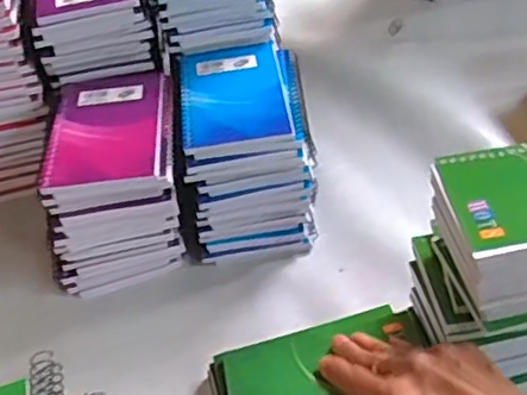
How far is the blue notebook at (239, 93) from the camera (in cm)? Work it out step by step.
Edges: (179, 109), (288, 86)
Physical span ≈ 8.8 cm
Span in pixels = √((288 − 179)² + (109 − 86)²) = 111 px
Focal length ≈ 710 px
Depth = focal length × physical span ÷ span in pixels = 710 × 8.8 ÷ 111 = 56.3 cm
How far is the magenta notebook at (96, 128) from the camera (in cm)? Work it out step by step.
Edges: (50, 135), (171, 135)
Physical span ≈ 9.2 cm
Span in pixels = 171 − 50 = 121 px
Depth = focal length × physical span ÷ span in pixels = 710 × 9.2 ÷ 121 = 54.0 cm
